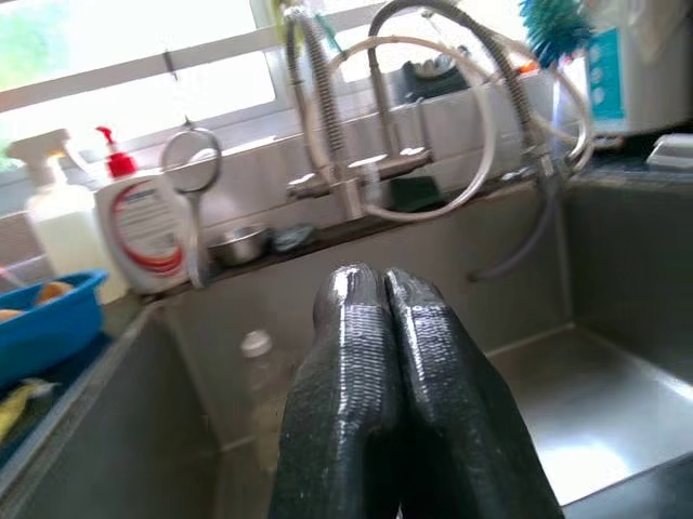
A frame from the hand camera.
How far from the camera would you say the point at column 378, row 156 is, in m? Roughly 0.541 m from the viewpoint.
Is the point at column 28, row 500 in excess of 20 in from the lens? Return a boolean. False
